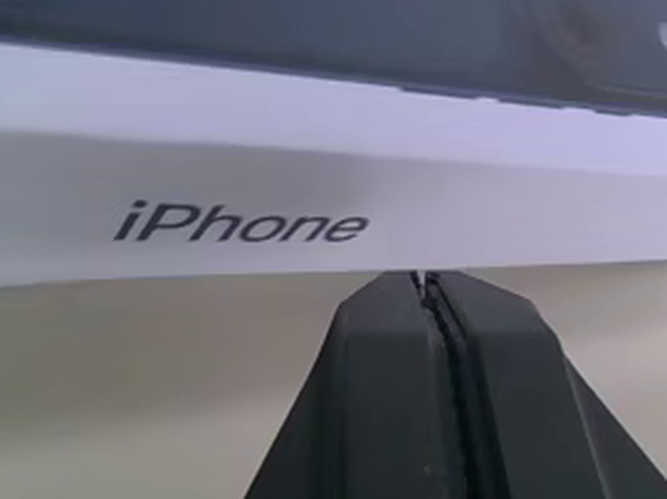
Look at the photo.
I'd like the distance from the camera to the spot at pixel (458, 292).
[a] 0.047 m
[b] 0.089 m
b
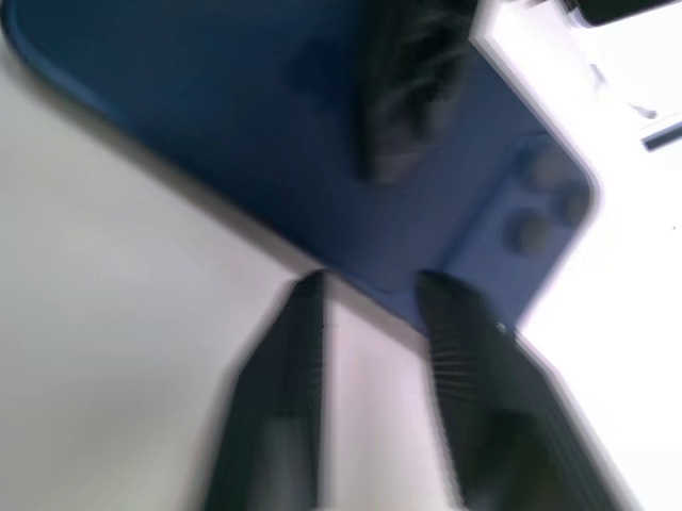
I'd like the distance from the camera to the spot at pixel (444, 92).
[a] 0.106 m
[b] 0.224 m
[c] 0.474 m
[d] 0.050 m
a
